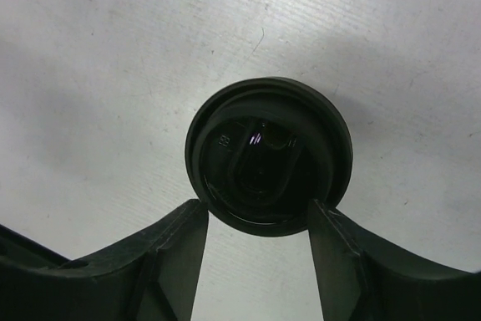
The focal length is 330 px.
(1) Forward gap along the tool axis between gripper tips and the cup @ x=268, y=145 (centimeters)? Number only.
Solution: 1.9
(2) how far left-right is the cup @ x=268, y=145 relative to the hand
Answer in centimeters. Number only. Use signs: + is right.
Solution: 0.8
